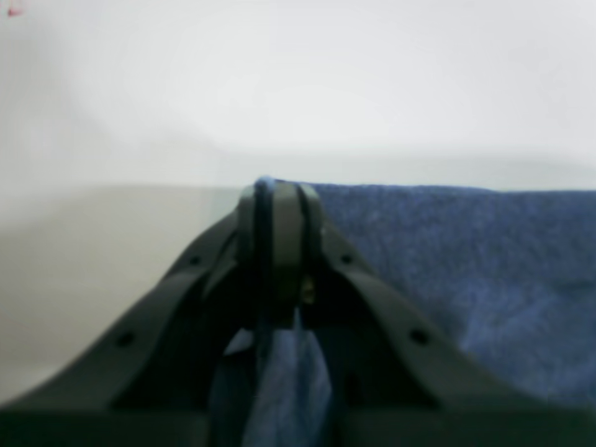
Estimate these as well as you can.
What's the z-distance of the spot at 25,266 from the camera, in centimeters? The camera is 18.2cm from the spot at 25,266.
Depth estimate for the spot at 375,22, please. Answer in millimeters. It's about 165mm away.
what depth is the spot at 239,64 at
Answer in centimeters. That's 17.0cm.
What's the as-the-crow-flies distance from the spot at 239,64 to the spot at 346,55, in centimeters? I'd say 5.3cm.
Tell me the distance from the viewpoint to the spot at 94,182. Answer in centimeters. Around 17.7cm.
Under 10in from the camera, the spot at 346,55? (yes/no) yes
